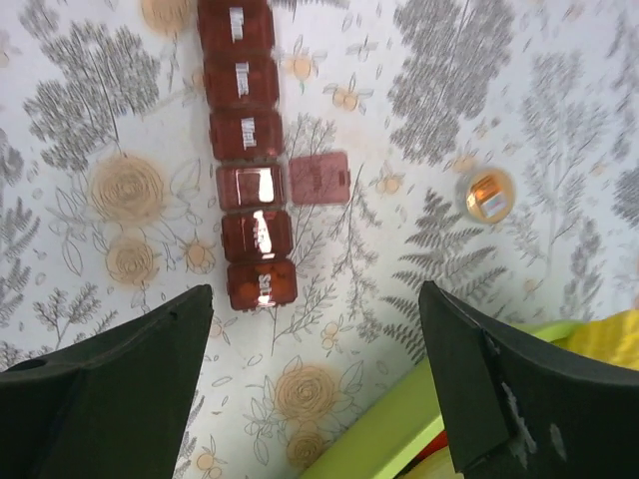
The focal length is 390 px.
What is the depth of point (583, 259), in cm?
31.2
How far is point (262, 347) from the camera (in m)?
0.255
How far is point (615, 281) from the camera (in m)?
0.323
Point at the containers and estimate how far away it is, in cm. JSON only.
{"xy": [248, 150], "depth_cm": 21.6}
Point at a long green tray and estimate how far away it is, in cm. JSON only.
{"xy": [400, 439], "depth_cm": 20.7}
